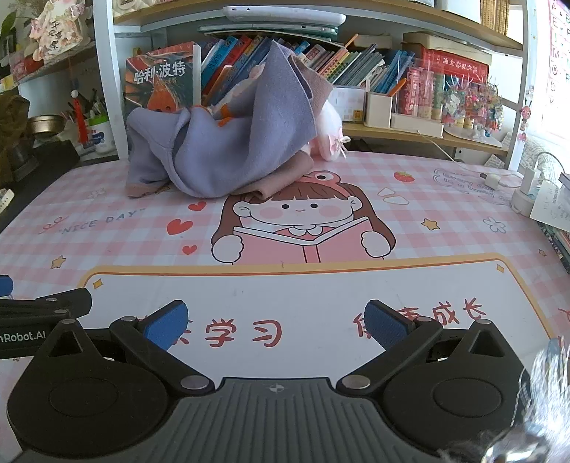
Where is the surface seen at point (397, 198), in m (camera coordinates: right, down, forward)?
(0.165, -0.049, 0.378)

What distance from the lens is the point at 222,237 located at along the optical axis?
0.305m

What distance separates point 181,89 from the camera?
16.98 inches

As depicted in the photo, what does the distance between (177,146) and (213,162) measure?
0.187ft

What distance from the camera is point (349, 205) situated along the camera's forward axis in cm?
36.0

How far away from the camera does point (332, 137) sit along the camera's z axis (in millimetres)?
445

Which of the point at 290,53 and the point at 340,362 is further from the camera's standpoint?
the point at 290,53

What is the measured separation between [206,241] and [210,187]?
3.57 inches

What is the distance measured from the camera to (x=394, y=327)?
96 mm

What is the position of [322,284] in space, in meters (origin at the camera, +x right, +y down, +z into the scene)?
(0.035, 0.049, 0.249)

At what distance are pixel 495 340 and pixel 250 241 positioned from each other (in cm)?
26.0

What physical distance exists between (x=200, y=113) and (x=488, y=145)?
2.151 ft

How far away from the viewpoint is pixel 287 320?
0.218 metres

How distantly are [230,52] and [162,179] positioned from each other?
32.3 centimetres

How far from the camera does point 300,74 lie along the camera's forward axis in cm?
30.7

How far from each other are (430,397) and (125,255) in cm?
31.9

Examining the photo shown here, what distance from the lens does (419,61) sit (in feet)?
1.564

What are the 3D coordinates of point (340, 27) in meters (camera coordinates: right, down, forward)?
(0.142, -0.505, 0.531)

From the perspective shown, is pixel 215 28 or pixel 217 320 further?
pixel 215 28

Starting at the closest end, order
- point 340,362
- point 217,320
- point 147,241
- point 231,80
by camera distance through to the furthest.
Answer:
point 340,362 < point 217,320 < point 147,241 < point 231,80

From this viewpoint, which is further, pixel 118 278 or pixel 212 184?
pixel 212 184

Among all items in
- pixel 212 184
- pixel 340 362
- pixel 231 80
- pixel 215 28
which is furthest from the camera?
pixel 231 80

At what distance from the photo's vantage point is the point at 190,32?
23.18 inches
